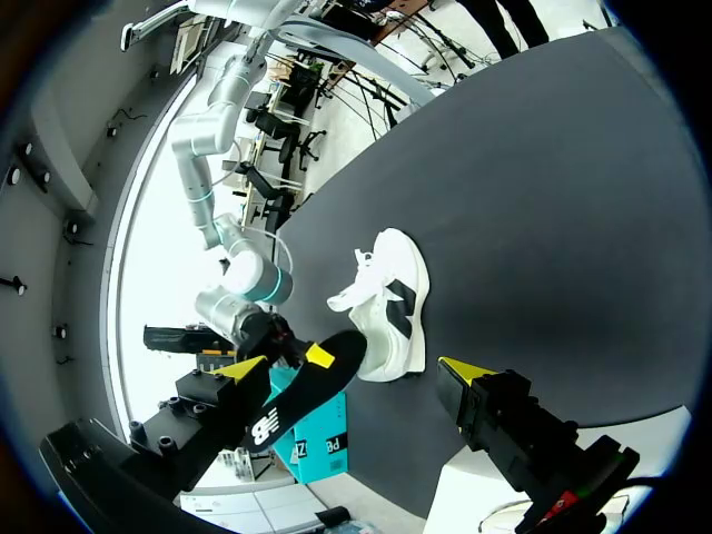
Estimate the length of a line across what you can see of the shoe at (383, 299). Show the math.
Physical size ≈ 24.2 cm
Endpoints: (363, 252), (413, 371)
Size in pixels = √((413 - 363)² + (371 - 252)²) = 129 px
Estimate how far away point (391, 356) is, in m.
0.370
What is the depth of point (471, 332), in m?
0.338
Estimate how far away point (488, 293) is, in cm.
32.2
